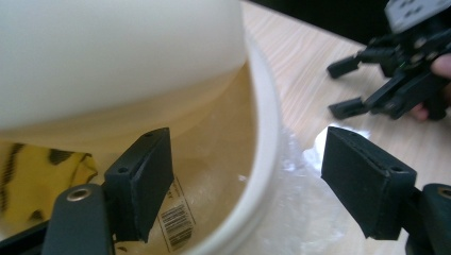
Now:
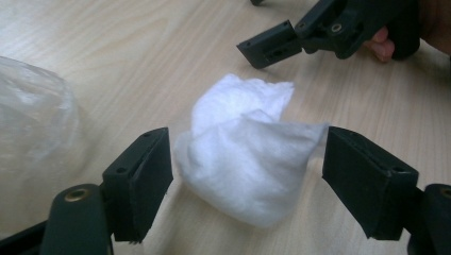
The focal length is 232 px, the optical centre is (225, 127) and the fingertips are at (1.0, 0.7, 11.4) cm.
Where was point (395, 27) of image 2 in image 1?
[426, 102]
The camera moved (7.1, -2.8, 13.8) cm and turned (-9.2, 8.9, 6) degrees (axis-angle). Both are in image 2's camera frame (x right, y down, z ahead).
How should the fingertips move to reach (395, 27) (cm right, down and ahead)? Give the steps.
Match in image 1: (426, 102)
Lens distortion: small, but the shift is too small to rely on once the turn is undone
Depth by eye ≈ 17.4 cm
Right of the camera ≈ 12.9 cm
Down from the camera ≈ -7.7 cm
From the fingertips = (right, down, depth) − fingertips = (12.9, -7.7, 17.4) − (1.0, 0.7, 11.4) = (11.9, -8.4, 6.0) cm
Between the fingers? no
